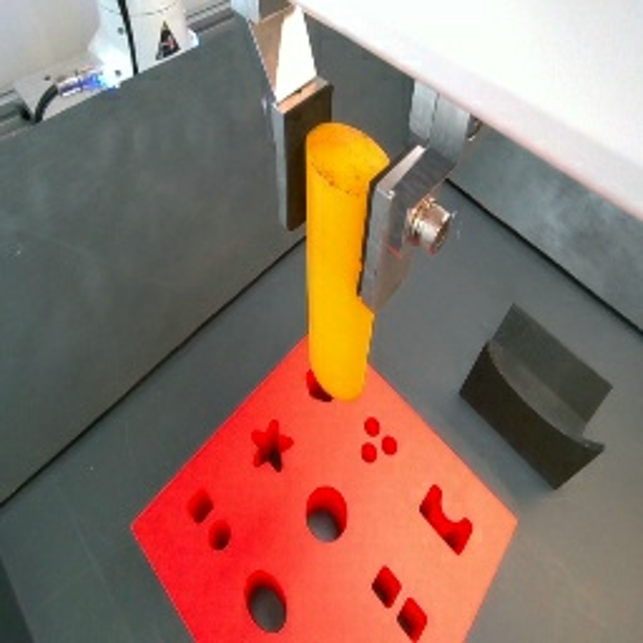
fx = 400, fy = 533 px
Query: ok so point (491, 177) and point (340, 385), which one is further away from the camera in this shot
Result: point (491, 177)
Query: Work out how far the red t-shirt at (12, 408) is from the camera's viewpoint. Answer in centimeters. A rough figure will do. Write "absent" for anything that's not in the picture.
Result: absent
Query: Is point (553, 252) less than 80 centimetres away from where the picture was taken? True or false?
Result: True
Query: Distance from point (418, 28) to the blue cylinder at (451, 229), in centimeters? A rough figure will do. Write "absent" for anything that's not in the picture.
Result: absent
